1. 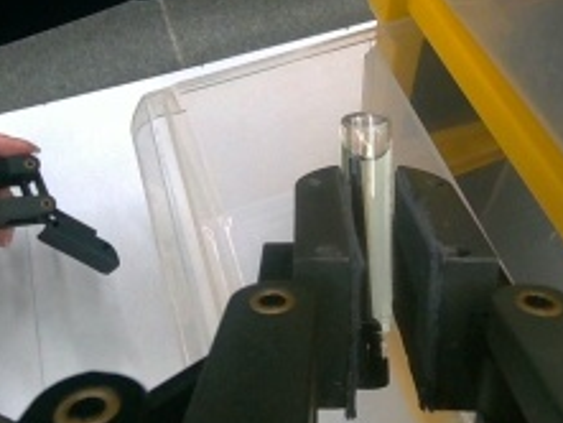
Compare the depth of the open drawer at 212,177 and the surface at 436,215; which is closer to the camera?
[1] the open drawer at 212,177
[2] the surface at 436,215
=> [2]
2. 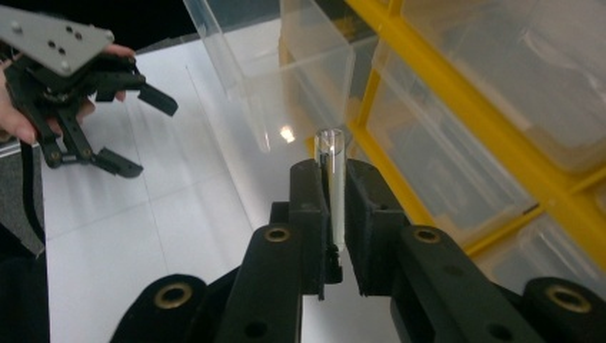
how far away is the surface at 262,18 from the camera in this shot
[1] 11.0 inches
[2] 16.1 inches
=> [1]
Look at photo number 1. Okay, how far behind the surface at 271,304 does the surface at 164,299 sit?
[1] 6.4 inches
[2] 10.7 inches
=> [2]
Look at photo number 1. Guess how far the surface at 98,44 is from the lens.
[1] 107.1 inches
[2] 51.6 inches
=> [2]
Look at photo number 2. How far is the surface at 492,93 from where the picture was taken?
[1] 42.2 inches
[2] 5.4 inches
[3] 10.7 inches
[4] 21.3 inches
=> [2]
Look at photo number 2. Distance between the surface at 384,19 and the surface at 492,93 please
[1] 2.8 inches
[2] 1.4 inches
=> [1]
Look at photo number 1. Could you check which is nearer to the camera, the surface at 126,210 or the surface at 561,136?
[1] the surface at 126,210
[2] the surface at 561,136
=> [2]
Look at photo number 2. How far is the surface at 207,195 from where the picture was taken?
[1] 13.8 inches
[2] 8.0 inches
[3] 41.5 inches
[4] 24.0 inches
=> [1]
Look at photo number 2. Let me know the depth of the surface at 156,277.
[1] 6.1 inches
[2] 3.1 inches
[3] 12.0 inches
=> [3]
